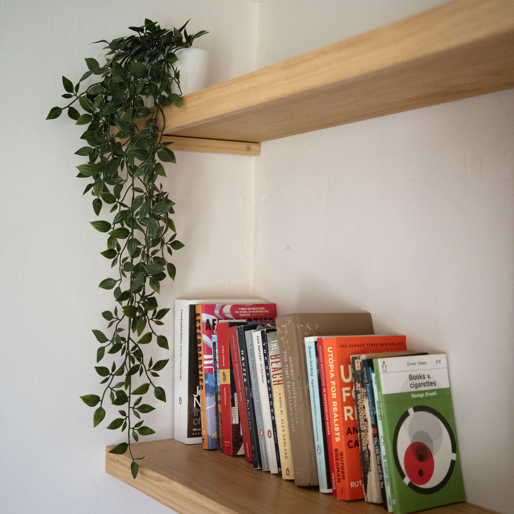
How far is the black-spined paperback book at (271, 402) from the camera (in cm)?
93.4
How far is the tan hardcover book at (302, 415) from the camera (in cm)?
86.5
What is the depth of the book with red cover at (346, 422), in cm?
81.8
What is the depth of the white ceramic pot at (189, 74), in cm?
103.7
